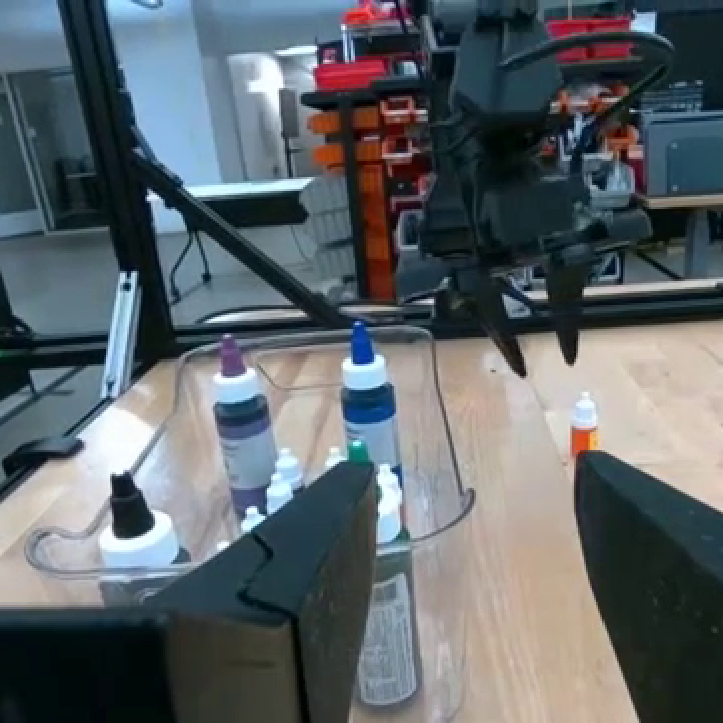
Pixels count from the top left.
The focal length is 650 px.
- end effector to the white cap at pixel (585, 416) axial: 0.331 meters
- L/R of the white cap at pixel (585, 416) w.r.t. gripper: right
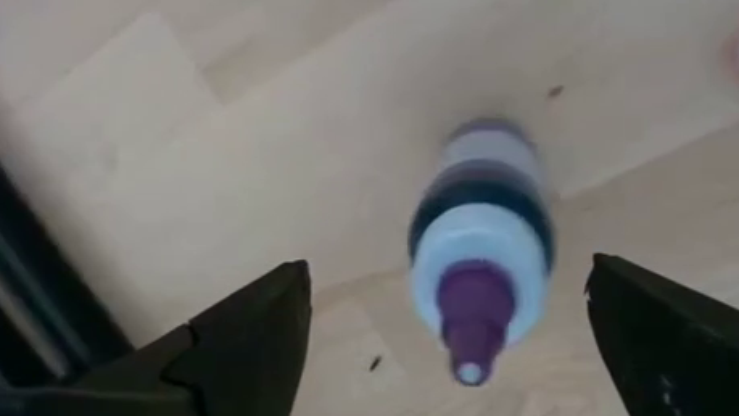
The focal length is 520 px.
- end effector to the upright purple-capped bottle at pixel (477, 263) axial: 0.006 meters
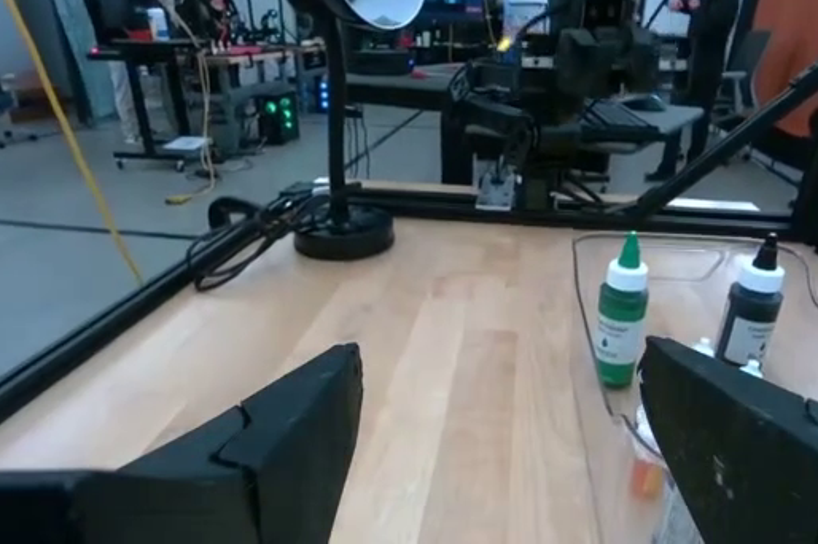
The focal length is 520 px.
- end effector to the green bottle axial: 0.240 meters
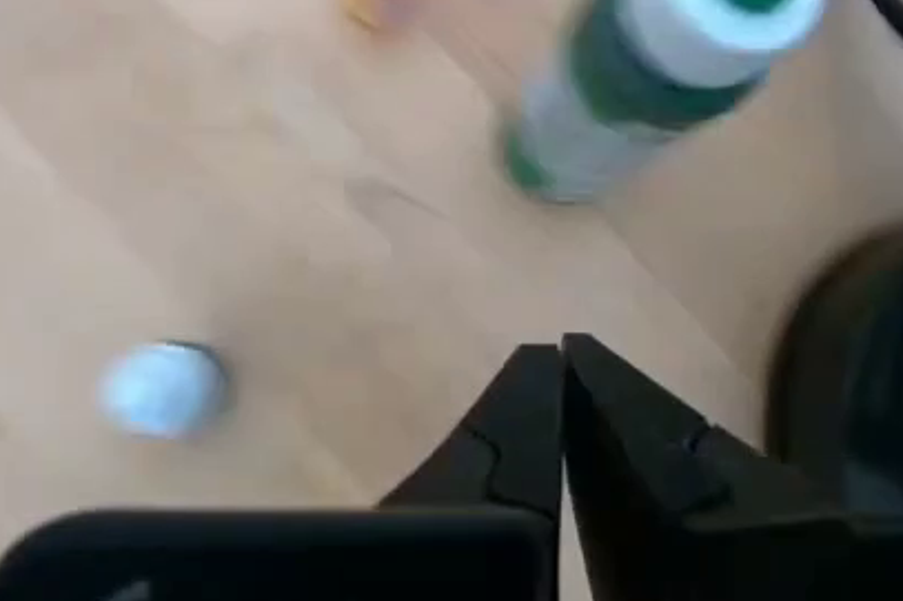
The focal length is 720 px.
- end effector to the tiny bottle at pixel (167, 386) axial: 0.016 meters
